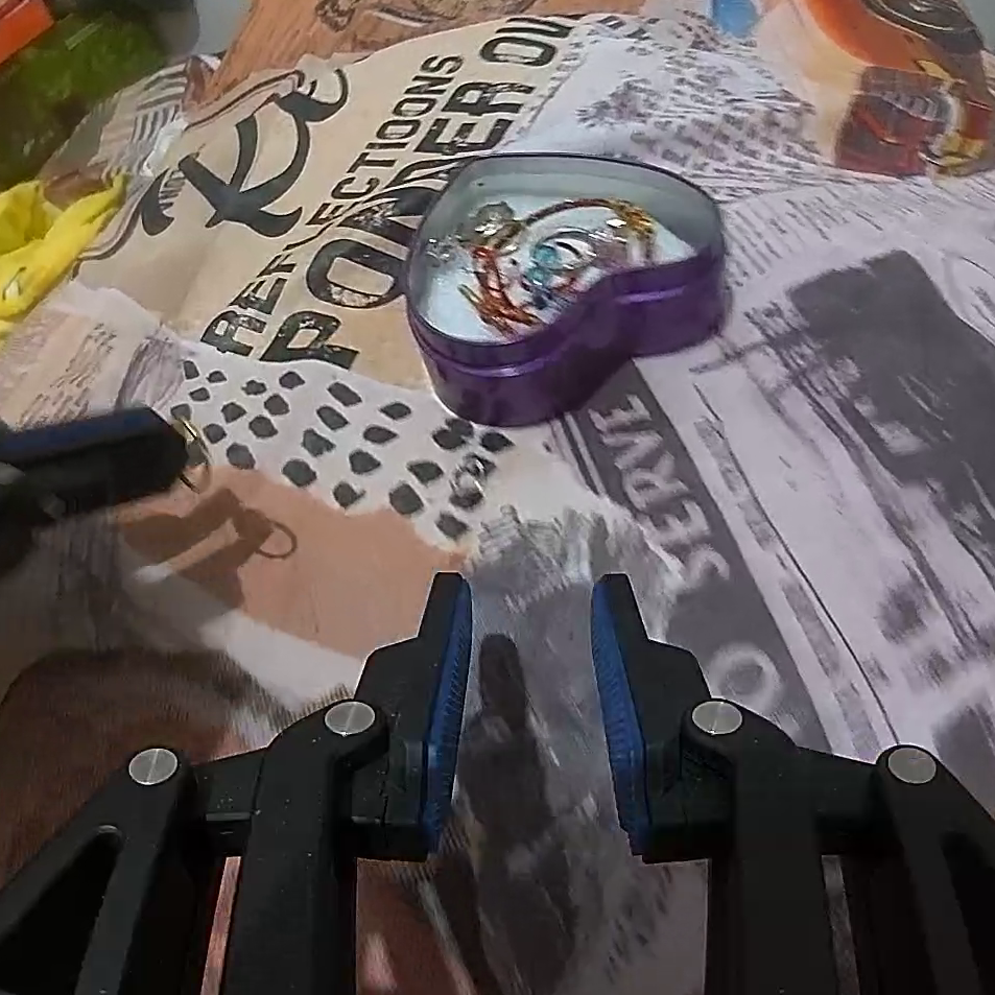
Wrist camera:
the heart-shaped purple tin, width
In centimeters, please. 9.6cm.
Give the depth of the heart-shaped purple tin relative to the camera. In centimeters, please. 19.2cm.
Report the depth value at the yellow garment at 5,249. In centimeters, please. 47.9cm.
